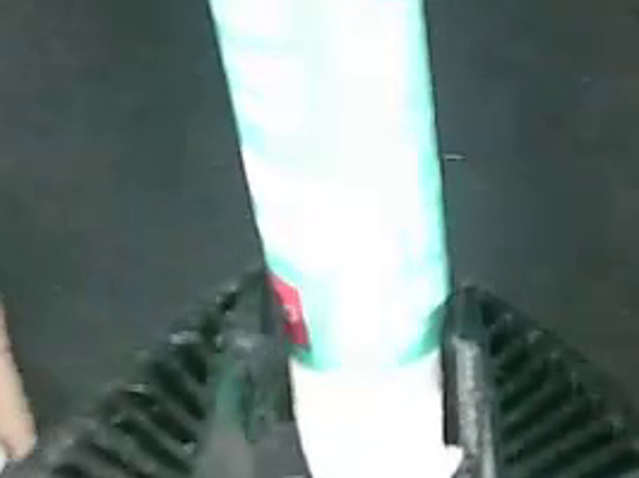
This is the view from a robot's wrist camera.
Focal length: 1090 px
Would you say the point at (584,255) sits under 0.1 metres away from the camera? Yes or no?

No.

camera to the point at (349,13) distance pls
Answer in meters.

0.11 metres.

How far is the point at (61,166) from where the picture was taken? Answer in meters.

0.22 metres.

